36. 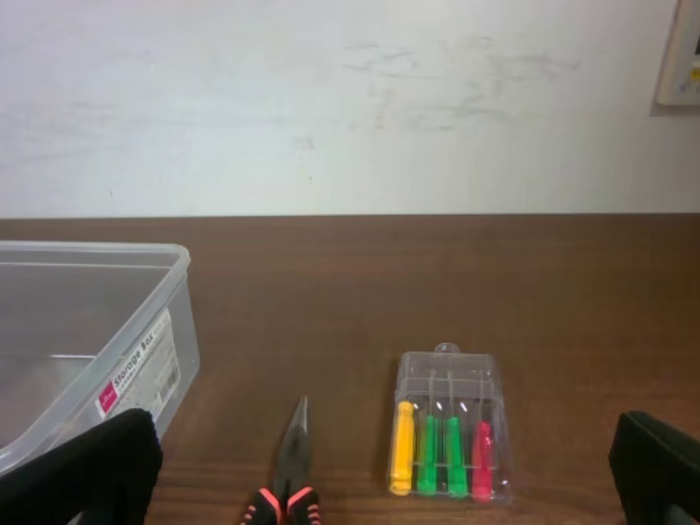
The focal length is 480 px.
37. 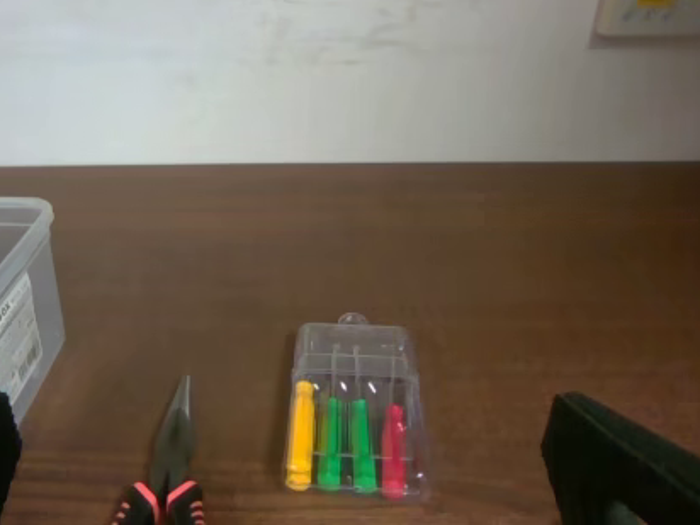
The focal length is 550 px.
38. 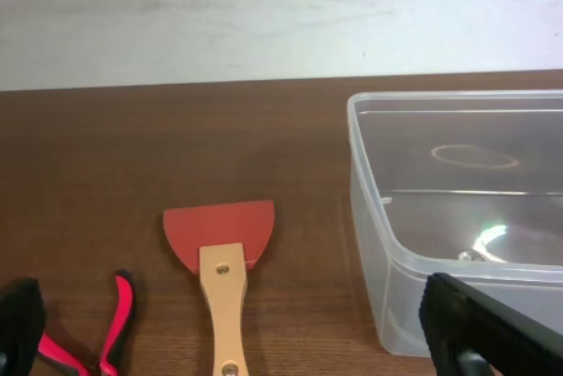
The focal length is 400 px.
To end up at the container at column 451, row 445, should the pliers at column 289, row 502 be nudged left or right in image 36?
right
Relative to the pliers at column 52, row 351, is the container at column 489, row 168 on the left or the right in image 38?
right
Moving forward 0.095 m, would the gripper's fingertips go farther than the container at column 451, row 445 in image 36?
nope
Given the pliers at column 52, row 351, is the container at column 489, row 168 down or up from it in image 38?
up
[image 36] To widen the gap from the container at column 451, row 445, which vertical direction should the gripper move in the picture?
up
